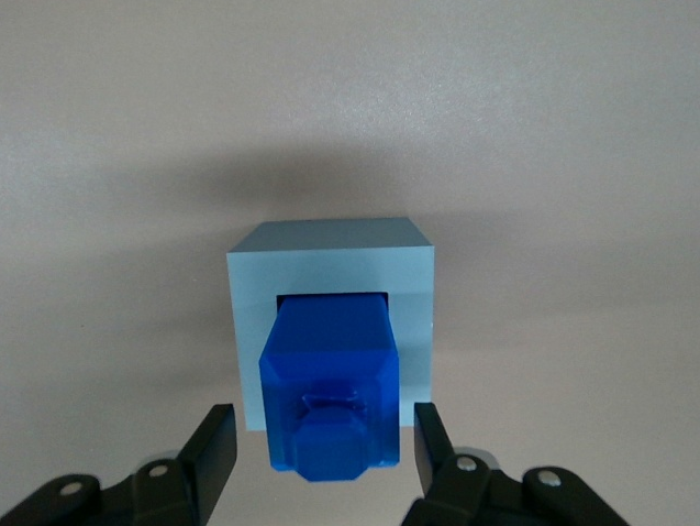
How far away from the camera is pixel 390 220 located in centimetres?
25.0

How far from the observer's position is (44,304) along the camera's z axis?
271 mm

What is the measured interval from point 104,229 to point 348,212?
15.0 centimetres

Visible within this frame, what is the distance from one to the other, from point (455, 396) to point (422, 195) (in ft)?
0.46

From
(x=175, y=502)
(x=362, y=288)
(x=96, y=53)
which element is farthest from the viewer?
(x=96, y=53)

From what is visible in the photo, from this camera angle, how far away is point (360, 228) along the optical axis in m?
0.23

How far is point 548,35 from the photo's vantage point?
0.23 meters

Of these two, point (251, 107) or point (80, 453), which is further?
point (80, 453)

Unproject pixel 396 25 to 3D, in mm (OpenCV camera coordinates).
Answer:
(25, -131, 232)

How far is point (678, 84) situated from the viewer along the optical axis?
24.0 centimetres

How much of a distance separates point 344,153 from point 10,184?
200 millimetres

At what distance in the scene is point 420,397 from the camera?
0.660 ft

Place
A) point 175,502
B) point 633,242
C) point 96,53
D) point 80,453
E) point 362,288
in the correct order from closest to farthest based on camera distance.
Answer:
point 175,502 < point 362,288 < point 96,53 < point 633,242 < point 80,453

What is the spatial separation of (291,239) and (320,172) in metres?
0.06

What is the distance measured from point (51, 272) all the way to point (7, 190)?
53mm

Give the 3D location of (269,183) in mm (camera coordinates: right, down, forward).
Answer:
(-48, -48, 253)

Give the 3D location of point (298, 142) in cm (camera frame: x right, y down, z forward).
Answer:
(-3.0, -7.0, 24.7)

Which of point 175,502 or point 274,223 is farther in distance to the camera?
point 274,223

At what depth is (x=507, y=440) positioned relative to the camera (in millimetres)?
299

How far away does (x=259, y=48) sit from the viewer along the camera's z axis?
0.23 metres

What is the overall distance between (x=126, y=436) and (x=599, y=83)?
0.38 metres

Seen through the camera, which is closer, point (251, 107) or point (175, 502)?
point (175, 502)

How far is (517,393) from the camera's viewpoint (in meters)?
0.29
